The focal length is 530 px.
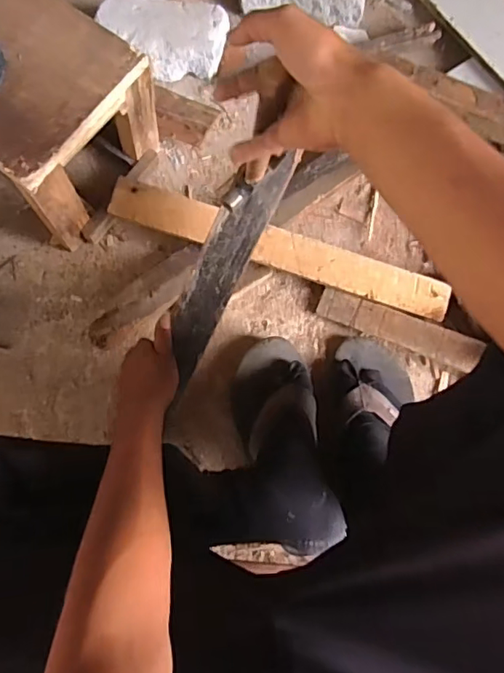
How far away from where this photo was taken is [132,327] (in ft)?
2.45

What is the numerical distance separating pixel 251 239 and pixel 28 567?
40.2 centimetres

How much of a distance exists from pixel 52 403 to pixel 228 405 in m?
0.25

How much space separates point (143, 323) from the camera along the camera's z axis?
751 mm

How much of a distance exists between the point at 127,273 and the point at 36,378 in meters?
0.20

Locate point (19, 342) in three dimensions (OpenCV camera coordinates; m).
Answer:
(-0.337, 0.005, 0.747)

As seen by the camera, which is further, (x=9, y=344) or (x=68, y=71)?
(x=9, y=344)

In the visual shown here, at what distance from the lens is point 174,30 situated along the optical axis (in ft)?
2.60

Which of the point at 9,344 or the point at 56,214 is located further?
the point at 9,344

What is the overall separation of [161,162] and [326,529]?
574mm

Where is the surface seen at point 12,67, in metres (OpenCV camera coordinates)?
(-0.297, -0.333, 0.603)

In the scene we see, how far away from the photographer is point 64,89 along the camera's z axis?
0.60 m

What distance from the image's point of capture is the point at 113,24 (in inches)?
31.16

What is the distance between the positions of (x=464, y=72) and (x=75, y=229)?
68.1cm

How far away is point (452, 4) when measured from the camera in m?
0.91

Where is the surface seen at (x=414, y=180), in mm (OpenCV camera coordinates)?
(94, -93, 313)

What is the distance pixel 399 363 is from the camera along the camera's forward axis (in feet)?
2.60

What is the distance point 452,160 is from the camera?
0.30 meters

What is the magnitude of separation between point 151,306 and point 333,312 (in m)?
0.26

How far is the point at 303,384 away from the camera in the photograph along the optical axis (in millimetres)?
709
